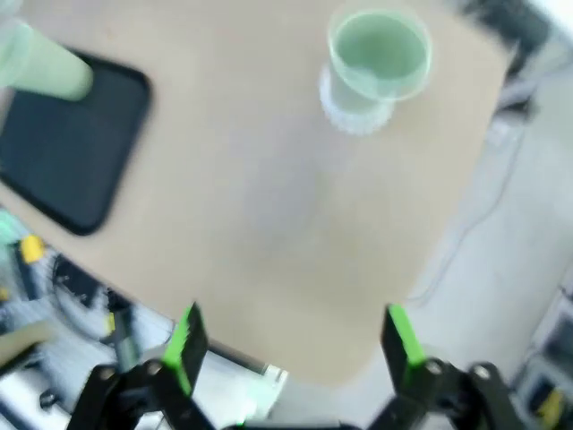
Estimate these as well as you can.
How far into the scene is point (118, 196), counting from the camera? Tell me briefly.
Maybe 42.0 centimetres.
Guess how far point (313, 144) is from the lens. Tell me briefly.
Roughly 39.9 centimetres.
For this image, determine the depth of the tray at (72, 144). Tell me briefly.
Maybe 41.3 centimetres.
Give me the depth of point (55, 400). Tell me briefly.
Roughly 61.5 centimetres.
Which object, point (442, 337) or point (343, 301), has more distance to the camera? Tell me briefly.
Point (442, 337) is farther.
